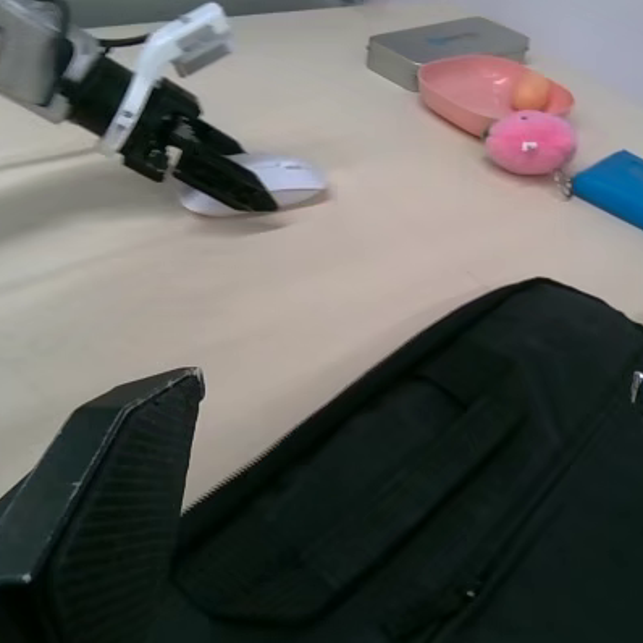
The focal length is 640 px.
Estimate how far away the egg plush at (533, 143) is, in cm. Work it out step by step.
True size ≈ 7.5 cm
Edge pixels: (485, 143), (575, 143)
Apparent size = 575 - 485 = 90 px
Depth = focal length · true size / apparent size = 640 · 7.5 / 90 = 53.3 cm
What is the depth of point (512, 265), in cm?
44.8
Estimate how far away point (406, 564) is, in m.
0.233
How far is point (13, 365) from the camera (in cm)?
31.4
